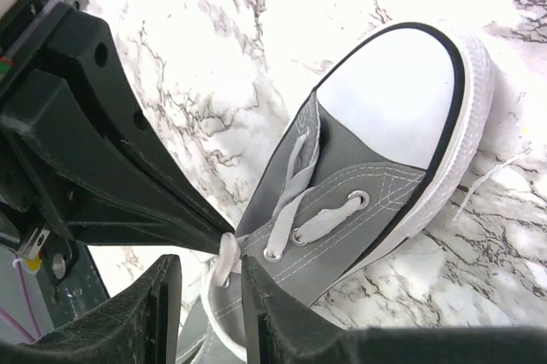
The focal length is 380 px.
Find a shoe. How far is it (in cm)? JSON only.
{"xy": [376, 150], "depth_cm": 16.5}
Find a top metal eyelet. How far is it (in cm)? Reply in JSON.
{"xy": [360, 194], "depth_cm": 16.9}
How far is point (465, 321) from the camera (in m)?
0.184
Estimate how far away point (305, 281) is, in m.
0.186
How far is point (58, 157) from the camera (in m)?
0.121
